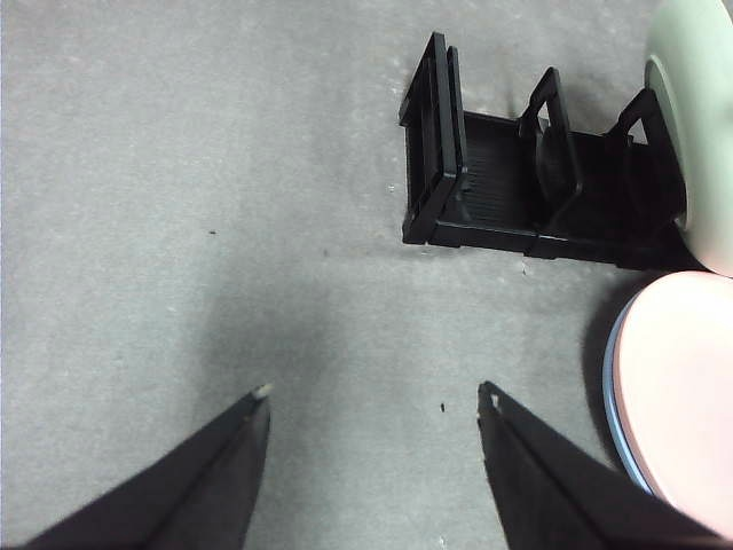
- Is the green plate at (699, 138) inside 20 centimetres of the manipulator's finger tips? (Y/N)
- N
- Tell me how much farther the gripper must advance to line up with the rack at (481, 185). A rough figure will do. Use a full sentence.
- To be level with the rack at (481, 185), the gripper must still advance 29 centimetres.
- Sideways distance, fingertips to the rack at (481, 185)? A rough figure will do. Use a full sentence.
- Centering the tool tip on the rack at (481, 185) calls for a sideways translation of 8 centimetres right.
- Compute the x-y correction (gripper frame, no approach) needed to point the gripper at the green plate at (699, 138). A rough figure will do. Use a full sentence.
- In the gripper's own frame, pointing the fingers straight at the green plate at (699, 138) calls for a shift of 18 centimetres right and 4 centimetres up.
